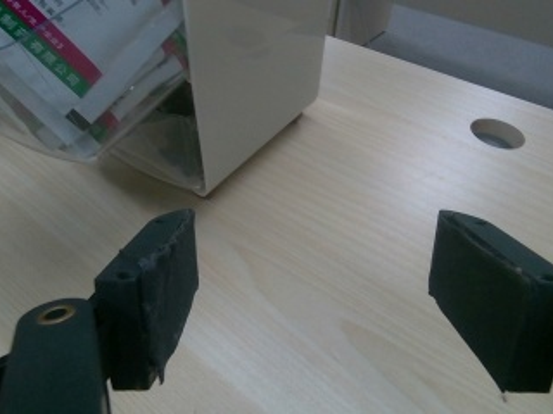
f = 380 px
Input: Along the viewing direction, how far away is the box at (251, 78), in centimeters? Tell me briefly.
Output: From the lens, the box at (251, 78) is about 24.0 cm away.
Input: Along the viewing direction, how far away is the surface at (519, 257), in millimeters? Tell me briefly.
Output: The distance between the lens and the surface at (519, 257) is 73 mm.
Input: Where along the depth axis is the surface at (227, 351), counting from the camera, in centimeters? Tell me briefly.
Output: From where the picture was taken, the surface at (227, 351) is about 20.4 cm away.
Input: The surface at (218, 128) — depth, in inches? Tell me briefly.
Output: Looking through the camera, the surface at (218, 128) is about 9.2 in away.
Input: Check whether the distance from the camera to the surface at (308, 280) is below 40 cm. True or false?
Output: true
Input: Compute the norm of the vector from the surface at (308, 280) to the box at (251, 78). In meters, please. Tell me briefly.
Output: The real-world distance between the surface at (308, 280) and the box at (251, 78) is approximately 0.133 m.
